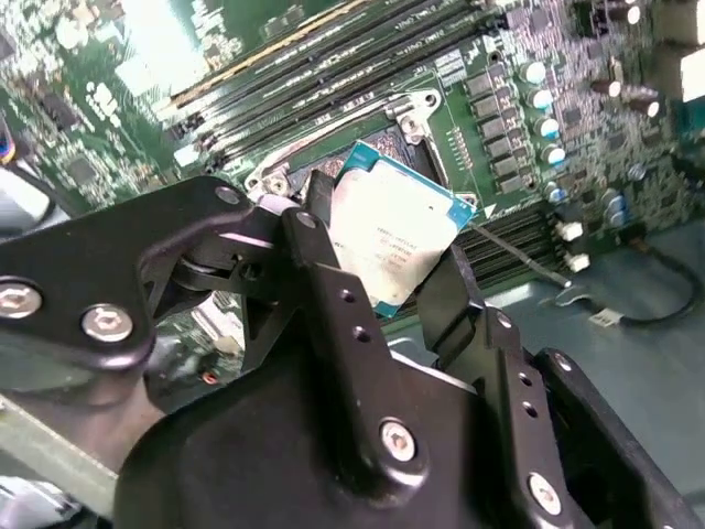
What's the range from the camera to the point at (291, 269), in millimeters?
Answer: 101 mm.
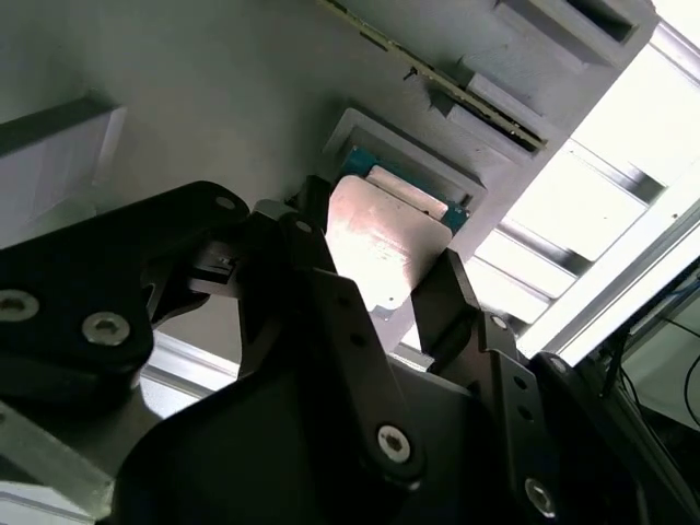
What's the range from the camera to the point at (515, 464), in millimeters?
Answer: 72 mm.
